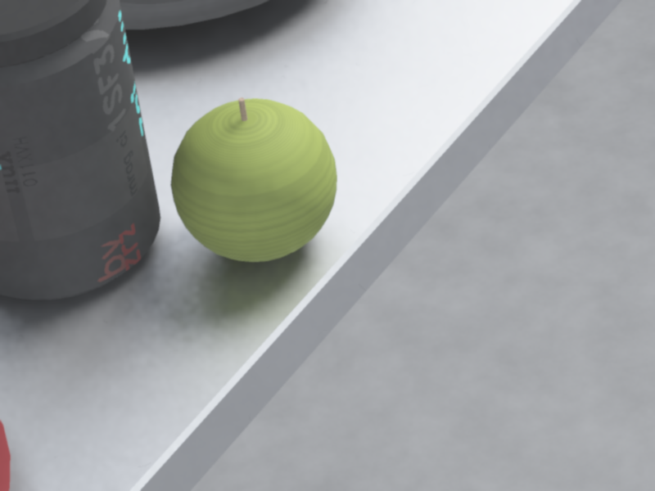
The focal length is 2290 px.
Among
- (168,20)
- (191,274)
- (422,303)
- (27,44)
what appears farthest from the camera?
(422,303)

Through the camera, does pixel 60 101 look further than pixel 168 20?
No

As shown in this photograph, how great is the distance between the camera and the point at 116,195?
0.934 metres

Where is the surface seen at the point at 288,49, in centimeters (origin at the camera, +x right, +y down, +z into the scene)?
(-1.8, -9.2, 107.8)

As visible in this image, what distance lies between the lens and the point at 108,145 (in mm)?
919

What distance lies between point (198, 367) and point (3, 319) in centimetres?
9.2

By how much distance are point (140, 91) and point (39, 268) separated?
15.3 centimetres

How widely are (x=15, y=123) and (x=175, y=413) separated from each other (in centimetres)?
12.9

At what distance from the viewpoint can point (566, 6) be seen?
1.082 m

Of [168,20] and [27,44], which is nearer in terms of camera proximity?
[27,44]

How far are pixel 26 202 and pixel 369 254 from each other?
153mm

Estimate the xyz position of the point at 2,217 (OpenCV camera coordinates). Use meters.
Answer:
(-0.131, -0.011, 0.923)

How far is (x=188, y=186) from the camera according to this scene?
93.1cm

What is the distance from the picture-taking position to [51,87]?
0.885m

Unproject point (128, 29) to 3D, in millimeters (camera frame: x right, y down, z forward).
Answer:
(-93, -101, 1068)

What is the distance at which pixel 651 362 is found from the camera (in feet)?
7.257

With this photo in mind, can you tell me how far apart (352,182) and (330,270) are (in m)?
0.057

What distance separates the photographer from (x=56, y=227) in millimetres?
926

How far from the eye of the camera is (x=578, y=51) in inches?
102.73

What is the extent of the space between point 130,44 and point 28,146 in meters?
0.205

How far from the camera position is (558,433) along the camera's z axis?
2153 millimetres

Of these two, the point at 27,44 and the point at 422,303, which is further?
the point at 422,303

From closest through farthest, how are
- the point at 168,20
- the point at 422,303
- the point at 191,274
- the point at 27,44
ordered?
the point at 27,44
the point at 191,274
the point at 168,20
the point at 422,303
